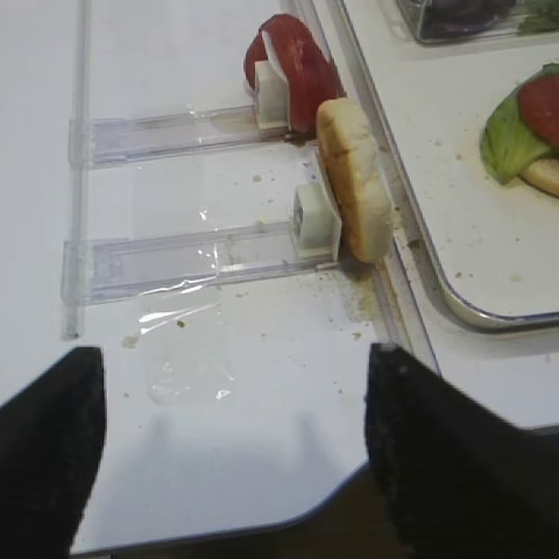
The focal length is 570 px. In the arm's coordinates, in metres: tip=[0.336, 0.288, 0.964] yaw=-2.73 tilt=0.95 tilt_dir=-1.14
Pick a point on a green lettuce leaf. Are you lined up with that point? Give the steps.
Green lettuce leaf: pixel (511, 146)
Going straight down, the gripper lands at: (242, 511)
Gap right in the image ≈ 0.163 m
Gap up in the image ≈ 0.196 m
Image right, in the arm's axes = (cos(yaw), sin(yaw)) = (cos(-2.73), sin(-2.73)) = (-0.916, -0.400)
Image up, in the arm's axes = (-sin(yaw), cos(yaw)) = (0.400, -0.916)
Move = gap right × image right + gap up × image up = 0.163 × (-0.916, -0.400) + 0.196 × (0.400, -0.916) = (-0.071, -0.245) m
Goal = tip + move = (0.336, 0.288) + (-0.071, -0.245) = (0.265, 0.043) m
Length of the move = √((-0.071)² + (-0.245)²) = 0.255 m
Lined up (within 0.02 m)? 0.255 ≥ 0.02, so no
